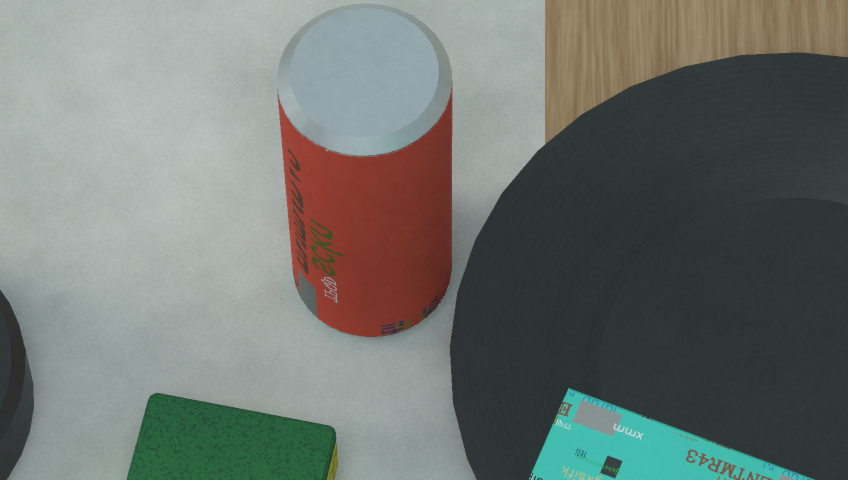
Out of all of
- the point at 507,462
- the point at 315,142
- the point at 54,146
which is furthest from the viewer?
the point at 54,146

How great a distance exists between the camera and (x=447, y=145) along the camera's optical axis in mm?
1069

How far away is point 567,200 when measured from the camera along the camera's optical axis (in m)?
1.162

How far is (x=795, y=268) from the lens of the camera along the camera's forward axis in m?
1.160

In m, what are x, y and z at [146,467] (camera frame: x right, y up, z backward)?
(-0.088, -0.072, -1.104)

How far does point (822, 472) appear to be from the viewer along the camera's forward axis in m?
1.126

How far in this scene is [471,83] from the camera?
47.19 inches

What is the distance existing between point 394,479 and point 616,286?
10.0 cm

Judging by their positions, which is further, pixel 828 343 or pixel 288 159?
pixel 828 343

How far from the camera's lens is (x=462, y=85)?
1.198m

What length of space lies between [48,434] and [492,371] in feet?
0.482

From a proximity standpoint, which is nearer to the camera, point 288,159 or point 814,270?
point 288,159

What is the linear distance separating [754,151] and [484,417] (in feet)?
0.449

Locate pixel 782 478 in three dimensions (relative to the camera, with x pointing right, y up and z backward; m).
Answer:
(0.095, -0.063, -0.922)

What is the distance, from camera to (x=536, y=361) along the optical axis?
1.137 metres

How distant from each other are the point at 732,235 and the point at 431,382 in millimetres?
114

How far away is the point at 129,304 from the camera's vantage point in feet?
3.807
